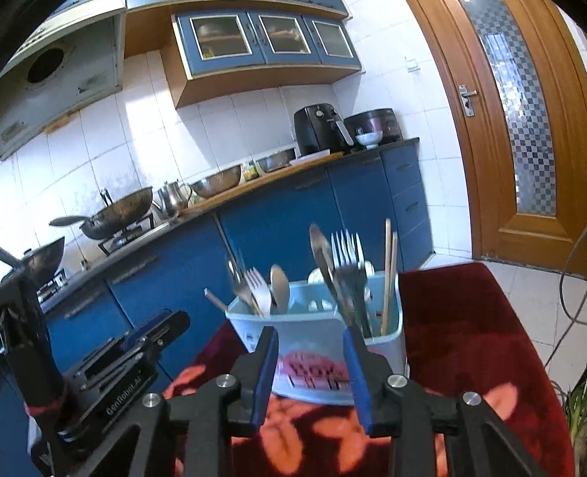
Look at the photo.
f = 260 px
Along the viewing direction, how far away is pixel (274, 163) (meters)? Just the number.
1.176
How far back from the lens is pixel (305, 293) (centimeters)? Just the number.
29.5
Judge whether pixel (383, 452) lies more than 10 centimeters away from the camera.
Yep
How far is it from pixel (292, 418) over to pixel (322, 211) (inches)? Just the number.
31.2
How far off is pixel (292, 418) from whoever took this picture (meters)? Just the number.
0.252
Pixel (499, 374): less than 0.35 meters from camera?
Yep
